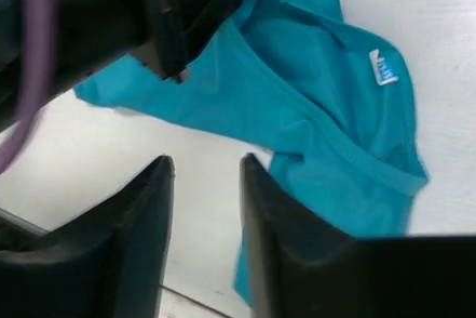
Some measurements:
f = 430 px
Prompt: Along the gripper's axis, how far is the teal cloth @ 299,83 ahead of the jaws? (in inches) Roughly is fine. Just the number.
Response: 6

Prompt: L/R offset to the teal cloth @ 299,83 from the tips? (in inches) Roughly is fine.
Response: 3 right

